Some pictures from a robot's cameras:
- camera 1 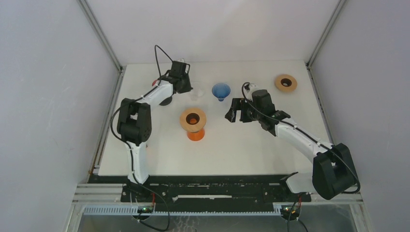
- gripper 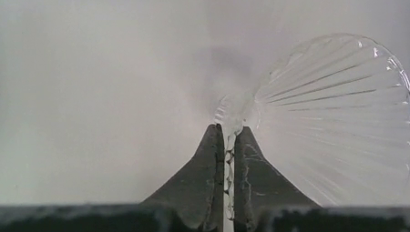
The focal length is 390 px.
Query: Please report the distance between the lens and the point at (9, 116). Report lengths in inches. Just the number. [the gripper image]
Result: 8.2
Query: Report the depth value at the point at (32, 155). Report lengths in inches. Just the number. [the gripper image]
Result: 8.4
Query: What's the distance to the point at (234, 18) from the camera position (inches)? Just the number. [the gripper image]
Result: 8.5
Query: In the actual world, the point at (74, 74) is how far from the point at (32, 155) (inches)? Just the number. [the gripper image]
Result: 1.9
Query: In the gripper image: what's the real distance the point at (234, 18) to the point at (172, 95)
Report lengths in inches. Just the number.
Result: 2.2
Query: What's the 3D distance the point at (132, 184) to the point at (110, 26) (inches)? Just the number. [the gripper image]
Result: 3.5
